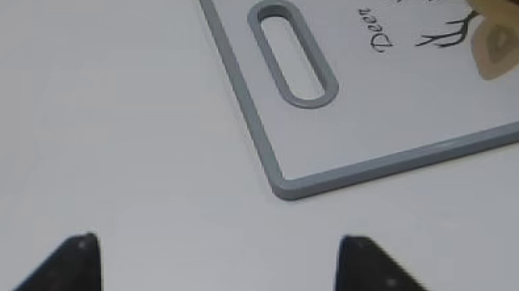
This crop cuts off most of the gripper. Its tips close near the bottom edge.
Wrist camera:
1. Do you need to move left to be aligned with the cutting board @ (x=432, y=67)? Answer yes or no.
no
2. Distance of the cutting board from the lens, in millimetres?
440 mm
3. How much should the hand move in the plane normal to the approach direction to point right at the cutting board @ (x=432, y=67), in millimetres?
151 mm to the right / 53 mm down
